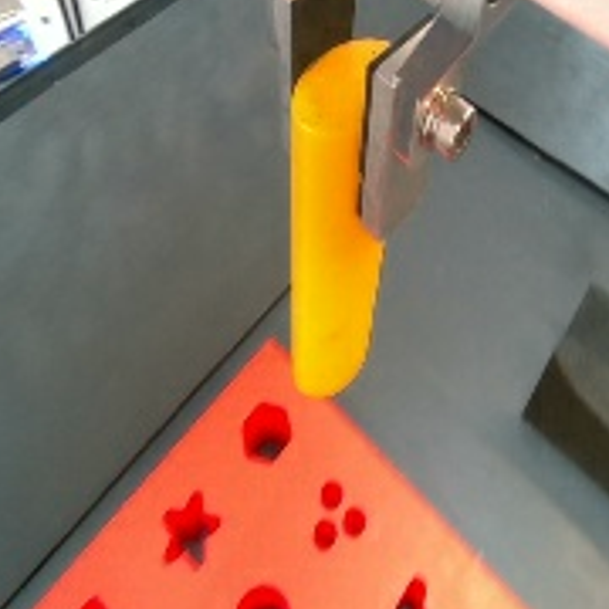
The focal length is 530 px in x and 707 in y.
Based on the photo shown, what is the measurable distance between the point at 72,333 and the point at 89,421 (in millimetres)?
51

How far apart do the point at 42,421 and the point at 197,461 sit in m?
0.116

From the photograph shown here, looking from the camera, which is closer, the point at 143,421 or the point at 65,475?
the point at 65,475

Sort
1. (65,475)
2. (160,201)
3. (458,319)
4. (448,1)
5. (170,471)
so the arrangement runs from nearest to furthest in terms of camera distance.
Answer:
(448,1) → (170,471) → (65,475) → (160,201) → (458,319)

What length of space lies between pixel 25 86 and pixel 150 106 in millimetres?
88

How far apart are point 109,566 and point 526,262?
406 millimetres

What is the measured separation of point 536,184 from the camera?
1.808ft

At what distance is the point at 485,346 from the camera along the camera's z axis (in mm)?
464

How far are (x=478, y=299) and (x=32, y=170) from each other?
37.8 centimetres

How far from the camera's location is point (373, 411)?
1.443 ft

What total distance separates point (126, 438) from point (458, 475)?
259mm

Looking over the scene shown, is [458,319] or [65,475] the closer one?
[65,475]

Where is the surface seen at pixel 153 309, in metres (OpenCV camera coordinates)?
(-0.119, 0.003, 0.423)

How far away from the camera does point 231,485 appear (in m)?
0.363

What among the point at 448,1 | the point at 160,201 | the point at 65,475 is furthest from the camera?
the point at 160,201

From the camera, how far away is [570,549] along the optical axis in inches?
15.25

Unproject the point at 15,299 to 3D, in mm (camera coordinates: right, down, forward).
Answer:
(-201, -3, 370)

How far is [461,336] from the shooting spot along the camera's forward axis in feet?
1.541

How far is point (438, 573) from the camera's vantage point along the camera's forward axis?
1.097 ft

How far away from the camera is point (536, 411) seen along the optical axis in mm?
417

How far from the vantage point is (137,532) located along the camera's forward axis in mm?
350

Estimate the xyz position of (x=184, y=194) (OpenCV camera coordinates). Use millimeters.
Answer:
(-98, -68, 432)

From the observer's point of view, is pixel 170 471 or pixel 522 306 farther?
pixel 522 306
